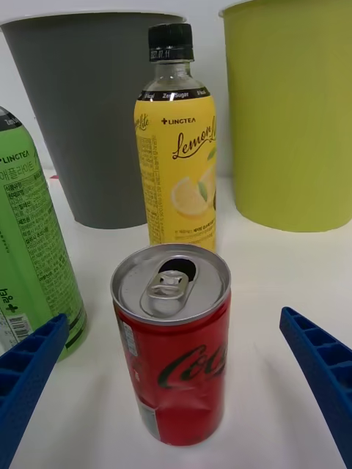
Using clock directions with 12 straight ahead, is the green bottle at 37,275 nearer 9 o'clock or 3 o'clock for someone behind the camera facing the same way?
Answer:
9 o'clock
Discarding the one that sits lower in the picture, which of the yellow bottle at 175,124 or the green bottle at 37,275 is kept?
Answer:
the yellow bottle
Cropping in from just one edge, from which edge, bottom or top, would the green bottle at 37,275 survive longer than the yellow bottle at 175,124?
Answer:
top
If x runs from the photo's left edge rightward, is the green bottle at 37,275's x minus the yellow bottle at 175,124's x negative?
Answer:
yes
